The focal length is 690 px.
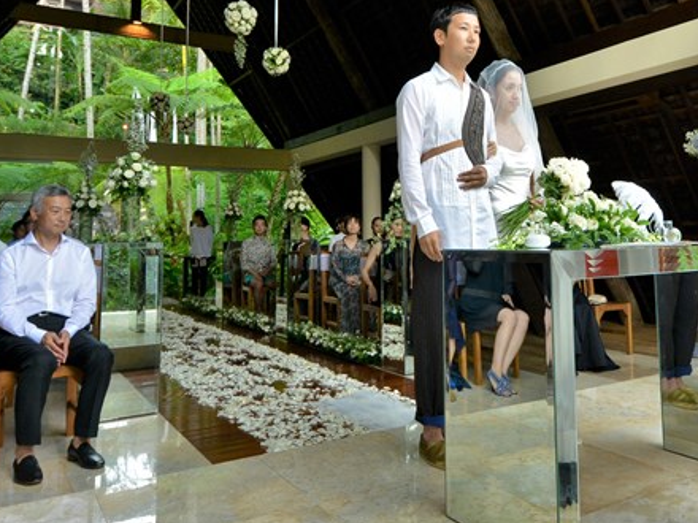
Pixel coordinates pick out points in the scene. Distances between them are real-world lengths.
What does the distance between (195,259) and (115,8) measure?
15.1 meters

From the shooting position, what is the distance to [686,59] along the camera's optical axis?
6.18m

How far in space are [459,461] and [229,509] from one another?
2.81 ft

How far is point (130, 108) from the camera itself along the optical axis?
17.7 m

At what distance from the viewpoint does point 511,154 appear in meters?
3.00

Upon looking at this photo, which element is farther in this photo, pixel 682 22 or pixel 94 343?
pixel 682 22

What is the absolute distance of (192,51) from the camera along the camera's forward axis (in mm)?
22487

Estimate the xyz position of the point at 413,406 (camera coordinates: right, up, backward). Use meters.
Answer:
(0.42, -0.87, -4.42)

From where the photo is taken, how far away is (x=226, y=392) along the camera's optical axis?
5.07 metres

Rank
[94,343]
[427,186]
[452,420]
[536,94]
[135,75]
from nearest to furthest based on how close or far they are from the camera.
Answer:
[452,420] < [427,186] < [94,343] < [536,94] < [135,75]

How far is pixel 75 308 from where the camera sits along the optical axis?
3858 millimetres

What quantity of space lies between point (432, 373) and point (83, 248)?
6.66 feet

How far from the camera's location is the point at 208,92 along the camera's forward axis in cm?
1767

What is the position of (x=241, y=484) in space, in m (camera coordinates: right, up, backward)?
(-0.39, -0.85, -2.97)

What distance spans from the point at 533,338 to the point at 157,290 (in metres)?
3.48

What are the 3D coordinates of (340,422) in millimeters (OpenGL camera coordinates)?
(-17, -848, -3988)

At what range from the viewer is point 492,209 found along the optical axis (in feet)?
10.0

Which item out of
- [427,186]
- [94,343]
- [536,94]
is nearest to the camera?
[427,186]

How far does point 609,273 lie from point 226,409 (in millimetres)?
2977

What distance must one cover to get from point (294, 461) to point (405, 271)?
310 centimetres

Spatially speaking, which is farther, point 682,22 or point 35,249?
point 682,22

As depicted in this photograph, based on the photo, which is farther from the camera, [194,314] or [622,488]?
[194,314]

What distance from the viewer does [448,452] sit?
8.07ft
